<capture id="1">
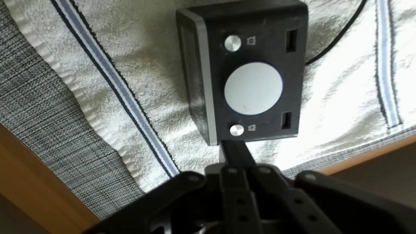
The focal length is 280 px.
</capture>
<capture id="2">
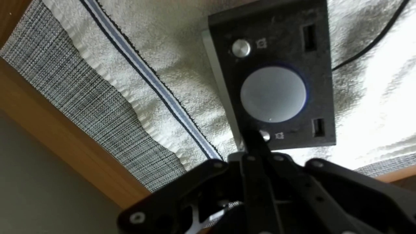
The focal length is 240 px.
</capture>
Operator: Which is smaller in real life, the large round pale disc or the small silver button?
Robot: small silver button
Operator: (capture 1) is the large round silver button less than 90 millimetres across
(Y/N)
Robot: Y
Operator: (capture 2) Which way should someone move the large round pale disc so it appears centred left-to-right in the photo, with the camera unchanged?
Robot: left
